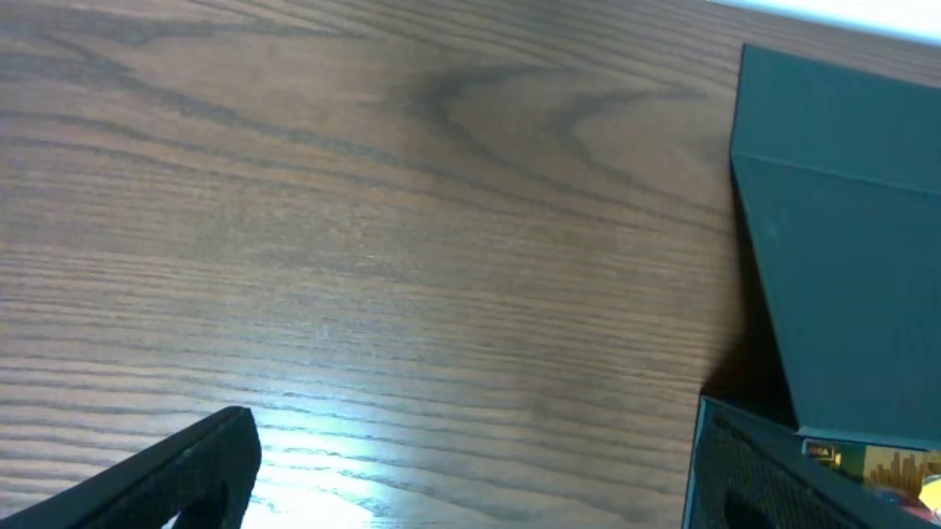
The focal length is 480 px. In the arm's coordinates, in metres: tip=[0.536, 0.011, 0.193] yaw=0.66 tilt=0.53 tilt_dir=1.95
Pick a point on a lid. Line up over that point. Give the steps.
Lid: pixel (838, 125)
Going straight down, the gripper lands at: (419, 336)
Error right in the picture ≈ 0.294 m
Error up in the picture ≈ 0.147 m
Picture right, in the arm's axes = (cos(yaw), sin(yaw)) = (cos(0.66), sin(0.66)) = (0.790, 0.613)
Picture up, in the arm's axes = (-sin(yaw), cos(yaw)) = (-0.613, 0.790)
Move = error right × picture right + error up × picture up = 0.294 × (0.790, 0.613) + 0.147 × (-0.613, 0.790) = (0.142, 0.296) m
Target = tip + move = (0.536, 0.011) + (0.142, 0.296) = (0.678, 0.307) m
Distance to move = √(0.142² + 0.296²) = 0.328 m
Lined up before moving (within 0.02 m)? 0.328 ≥ 0.02, so no
